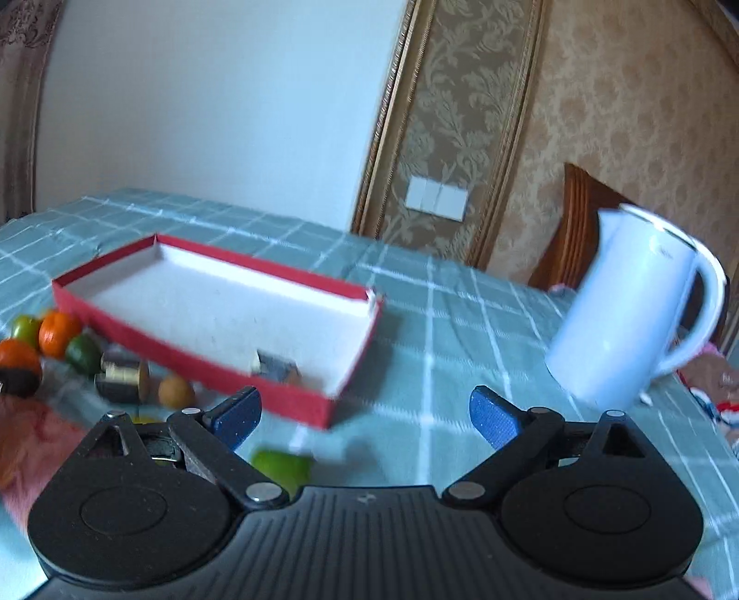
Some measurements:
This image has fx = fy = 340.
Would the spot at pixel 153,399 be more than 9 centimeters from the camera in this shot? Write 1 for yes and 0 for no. 1
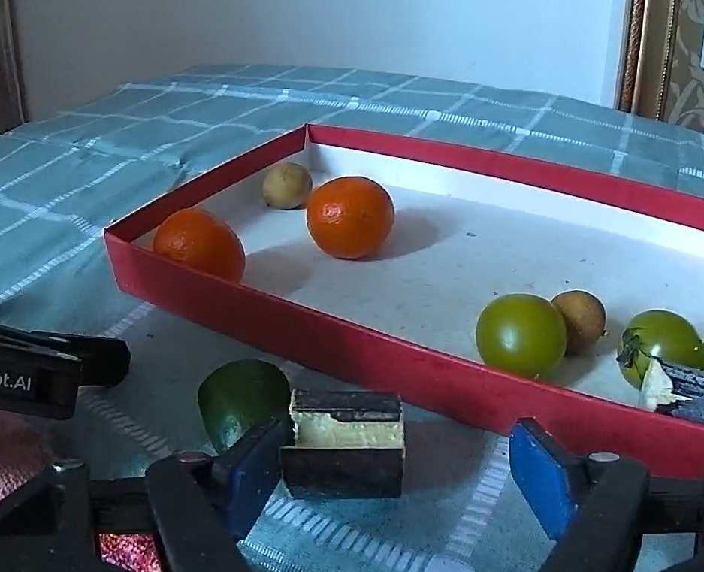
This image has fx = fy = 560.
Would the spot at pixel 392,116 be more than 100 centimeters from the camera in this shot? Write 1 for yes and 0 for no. 0
